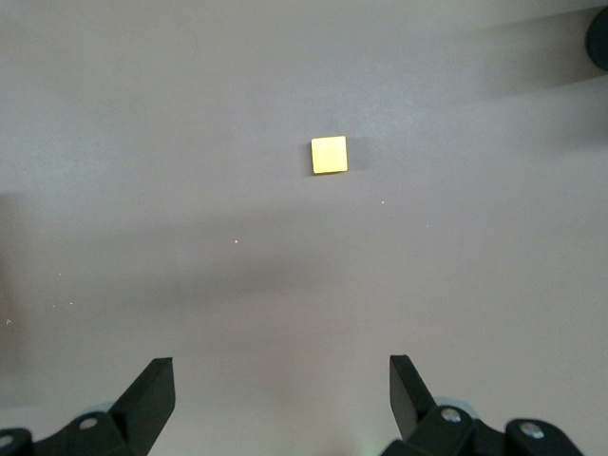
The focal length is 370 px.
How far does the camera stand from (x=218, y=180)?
590 mm

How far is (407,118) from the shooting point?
1.850ft

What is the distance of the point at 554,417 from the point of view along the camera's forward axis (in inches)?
25.51

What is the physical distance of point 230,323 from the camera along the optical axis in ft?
2.08

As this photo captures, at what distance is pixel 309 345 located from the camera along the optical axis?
636mm

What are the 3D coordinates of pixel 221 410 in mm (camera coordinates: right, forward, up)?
(-154, 665, -330)

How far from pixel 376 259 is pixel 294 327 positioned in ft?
0.59

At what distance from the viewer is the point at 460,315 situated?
61.8cm

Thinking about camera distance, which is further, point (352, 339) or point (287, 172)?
point (352, 339)

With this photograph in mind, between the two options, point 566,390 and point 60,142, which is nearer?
point 60,142

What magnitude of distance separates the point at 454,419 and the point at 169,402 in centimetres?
10.8

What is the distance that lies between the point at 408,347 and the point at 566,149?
40.3 centimetres

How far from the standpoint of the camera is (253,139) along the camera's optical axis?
0.58 meters

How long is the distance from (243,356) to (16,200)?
1.514ft

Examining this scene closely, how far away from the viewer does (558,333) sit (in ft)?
2.03

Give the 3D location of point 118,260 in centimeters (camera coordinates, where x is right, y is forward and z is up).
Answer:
(-31.8, 61.9, -5.3)
